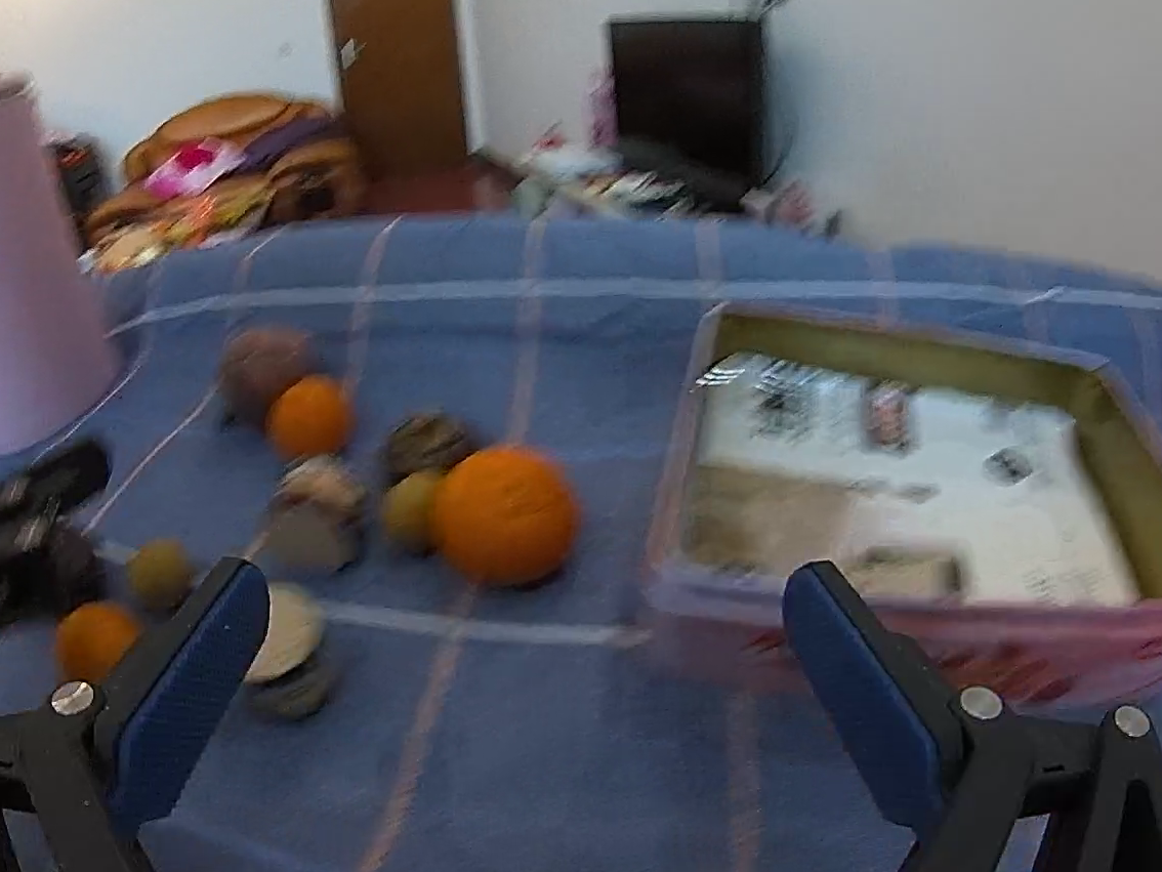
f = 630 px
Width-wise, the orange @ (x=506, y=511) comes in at 48 millimetres.
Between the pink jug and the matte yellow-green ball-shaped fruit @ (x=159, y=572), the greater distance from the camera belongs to the pink jug.
